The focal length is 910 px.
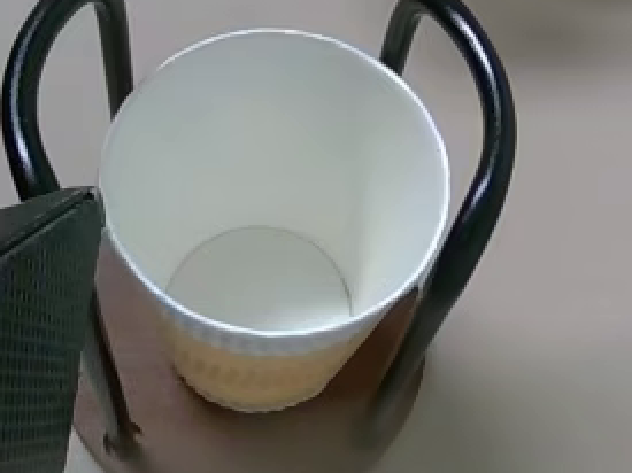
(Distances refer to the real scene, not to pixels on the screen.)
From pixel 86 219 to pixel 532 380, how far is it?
18.7 cm

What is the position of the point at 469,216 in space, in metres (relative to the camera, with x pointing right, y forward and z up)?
(0.026, 0.152, 0.004)

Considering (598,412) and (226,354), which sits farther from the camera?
(598,412)

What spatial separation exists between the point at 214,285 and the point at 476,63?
4.65 inches

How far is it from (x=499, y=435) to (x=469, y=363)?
2.1 cm

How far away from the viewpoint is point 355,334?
176 millimetres

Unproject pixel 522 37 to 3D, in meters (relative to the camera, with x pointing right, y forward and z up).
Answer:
(0.075, 0.323, 0.073)

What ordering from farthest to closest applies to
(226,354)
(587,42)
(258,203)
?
(587,42) > (258,203) > (226,354)

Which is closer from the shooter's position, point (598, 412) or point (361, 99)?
point (361, 99)

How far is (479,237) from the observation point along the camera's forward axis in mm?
154

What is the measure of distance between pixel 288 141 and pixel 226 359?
6.4 cm

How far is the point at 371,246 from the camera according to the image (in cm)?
23.5

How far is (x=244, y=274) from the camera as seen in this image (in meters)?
0.255

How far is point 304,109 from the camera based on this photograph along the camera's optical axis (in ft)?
0.689

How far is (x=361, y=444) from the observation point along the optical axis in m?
0.241

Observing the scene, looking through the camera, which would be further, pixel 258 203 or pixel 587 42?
pixel 587 42

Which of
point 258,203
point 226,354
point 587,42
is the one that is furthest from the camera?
point 587,42

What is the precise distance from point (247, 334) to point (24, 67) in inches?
2.35

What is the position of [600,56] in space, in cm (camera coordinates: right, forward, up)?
(10.3, 32.2, 6.5)

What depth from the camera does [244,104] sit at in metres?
0.209

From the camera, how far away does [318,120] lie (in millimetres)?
212

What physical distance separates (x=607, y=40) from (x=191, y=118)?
18.7 cm

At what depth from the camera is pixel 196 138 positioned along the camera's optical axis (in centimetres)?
21.3
